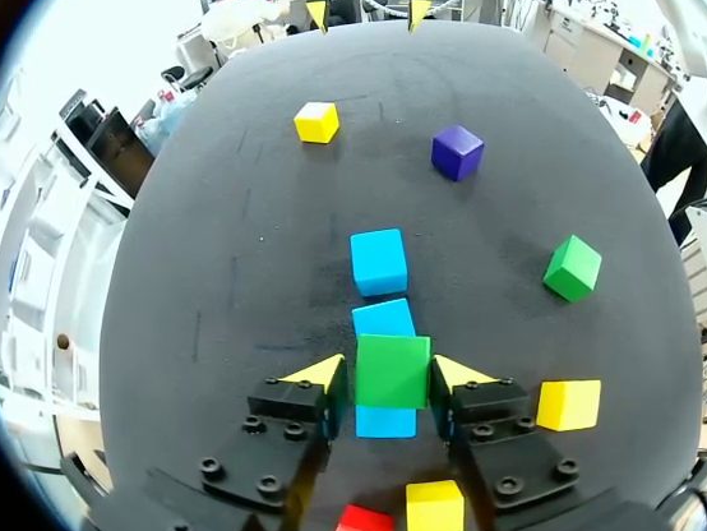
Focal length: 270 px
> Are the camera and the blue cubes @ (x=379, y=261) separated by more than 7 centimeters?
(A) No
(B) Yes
B
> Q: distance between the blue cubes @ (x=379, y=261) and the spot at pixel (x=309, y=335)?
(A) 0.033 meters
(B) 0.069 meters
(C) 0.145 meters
B
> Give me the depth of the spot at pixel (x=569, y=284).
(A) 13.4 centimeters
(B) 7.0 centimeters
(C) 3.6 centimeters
A
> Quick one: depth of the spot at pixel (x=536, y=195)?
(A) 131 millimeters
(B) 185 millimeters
B
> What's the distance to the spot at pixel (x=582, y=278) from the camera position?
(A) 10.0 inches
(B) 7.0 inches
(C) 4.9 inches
C
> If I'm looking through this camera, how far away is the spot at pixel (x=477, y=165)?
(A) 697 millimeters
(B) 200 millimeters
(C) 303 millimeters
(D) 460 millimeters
B
